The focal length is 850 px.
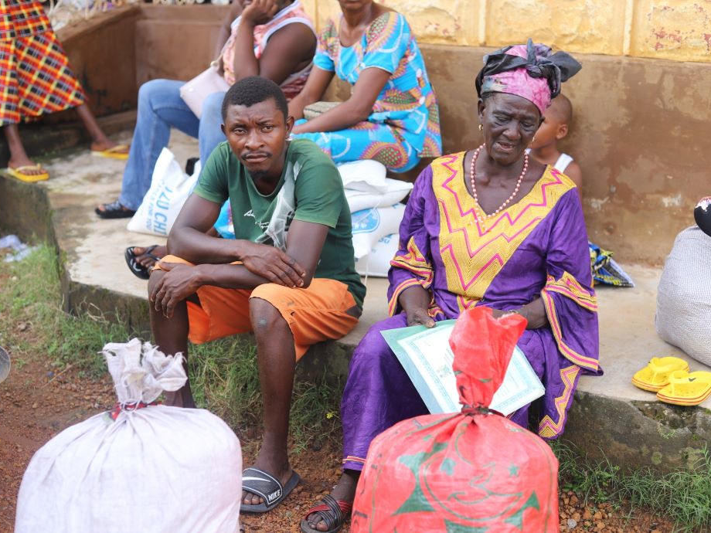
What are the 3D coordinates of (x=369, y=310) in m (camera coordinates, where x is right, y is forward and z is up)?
(0.06, 3.74, -0.19)

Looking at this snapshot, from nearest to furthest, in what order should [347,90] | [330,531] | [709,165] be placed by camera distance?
1. [330,531]
2. [709,165]
3. [347,90]

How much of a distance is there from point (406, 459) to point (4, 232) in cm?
472

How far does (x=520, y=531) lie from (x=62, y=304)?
313 cm

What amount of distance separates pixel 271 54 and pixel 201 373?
1.82m

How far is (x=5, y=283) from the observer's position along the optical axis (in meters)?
5.08

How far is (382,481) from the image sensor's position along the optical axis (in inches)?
84.9

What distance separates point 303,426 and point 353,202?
3.68 ft

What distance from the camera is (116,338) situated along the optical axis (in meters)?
4.10

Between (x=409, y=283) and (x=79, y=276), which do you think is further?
(x=79, y=276)

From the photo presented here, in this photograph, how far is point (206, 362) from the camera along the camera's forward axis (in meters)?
3.70

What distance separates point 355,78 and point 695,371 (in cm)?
219

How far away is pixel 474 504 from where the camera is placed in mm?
2048

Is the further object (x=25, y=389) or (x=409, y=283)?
(x=25, y=389)

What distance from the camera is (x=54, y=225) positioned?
4991mm

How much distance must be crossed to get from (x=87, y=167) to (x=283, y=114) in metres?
3.39

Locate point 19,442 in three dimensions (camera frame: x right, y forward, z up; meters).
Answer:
(-1.39, 3.51, -0.73)

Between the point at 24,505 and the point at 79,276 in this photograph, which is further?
the point at 79,276

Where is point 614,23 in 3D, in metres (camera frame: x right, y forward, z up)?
(1.21, 3.96, 1.14)

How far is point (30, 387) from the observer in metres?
4.00

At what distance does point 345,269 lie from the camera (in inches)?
133

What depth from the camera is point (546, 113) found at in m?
3.91

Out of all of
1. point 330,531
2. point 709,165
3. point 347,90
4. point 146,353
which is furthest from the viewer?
point 347,90
